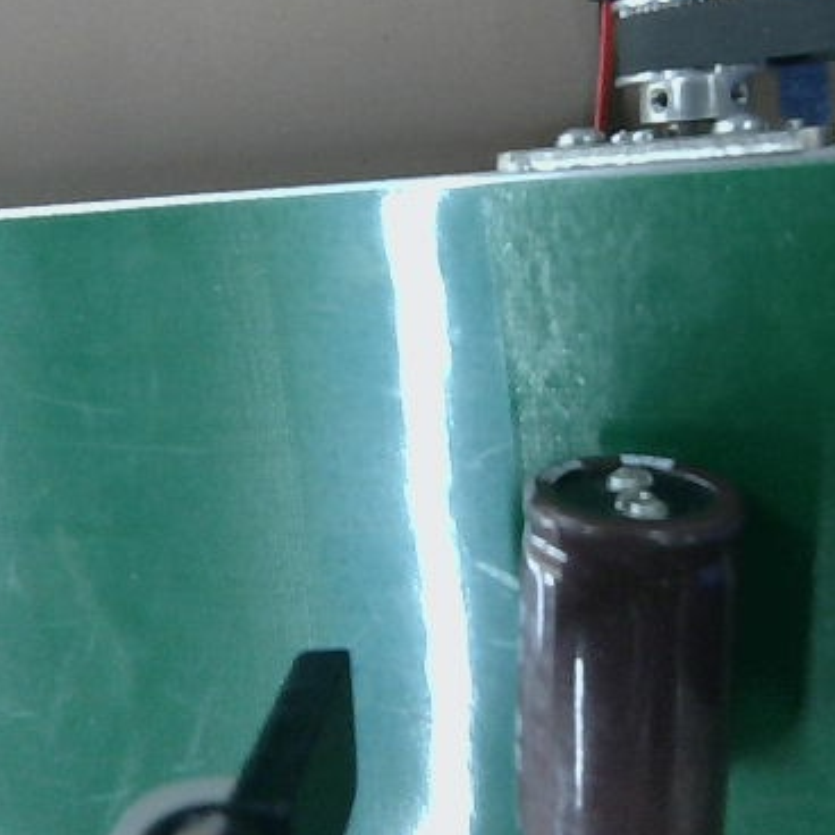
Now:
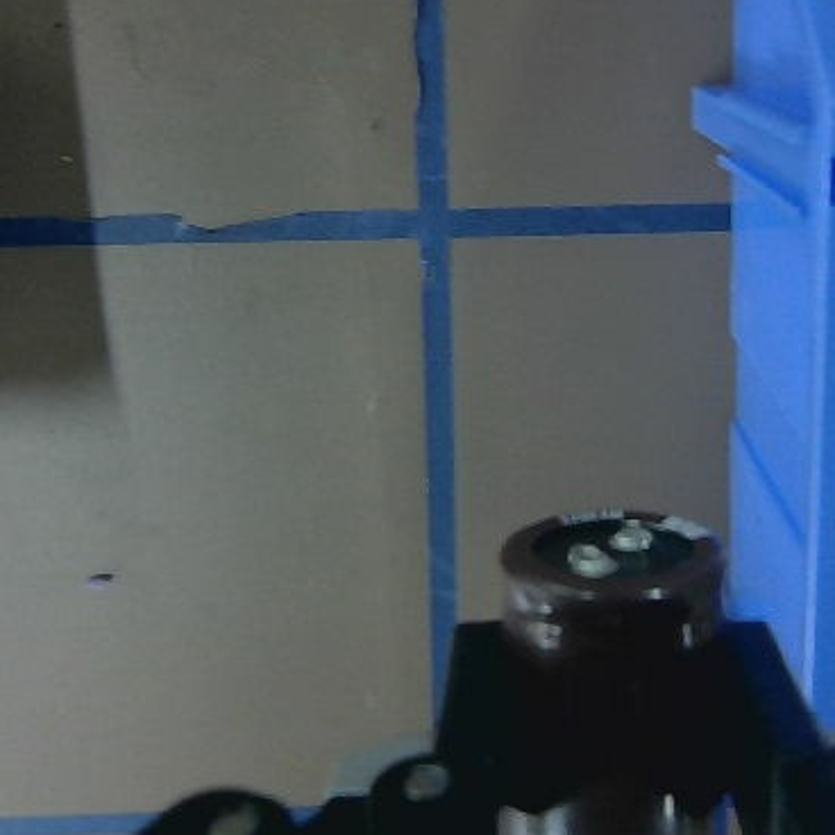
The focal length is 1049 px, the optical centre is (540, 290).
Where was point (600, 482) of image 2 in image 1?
out of view
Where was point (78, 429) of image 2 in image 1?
out of view
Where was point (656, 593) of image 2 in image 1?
moved
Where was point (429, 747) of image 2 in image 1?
on the gripper
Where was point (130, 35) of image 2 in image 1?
out of view
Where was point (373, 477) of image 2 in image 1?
out of view
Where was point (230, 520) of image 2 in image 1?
out of view
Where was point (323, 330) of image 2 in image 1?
out of view
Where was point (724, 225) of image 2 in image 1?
out of view
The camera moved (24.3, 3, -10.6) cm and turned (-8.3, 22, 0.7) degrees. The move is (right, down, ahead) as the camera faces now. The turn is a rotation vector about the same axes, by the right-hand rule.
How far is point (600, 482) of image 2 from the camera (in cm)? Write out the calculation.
Match in image 1: out of view, so can't triangulate
Depth ≈ 37.6 cm
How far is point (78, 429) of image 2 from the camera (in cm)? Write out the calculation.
Match in image 1: out of view, so can't triangulate
Depth ≈ 35.9 cm
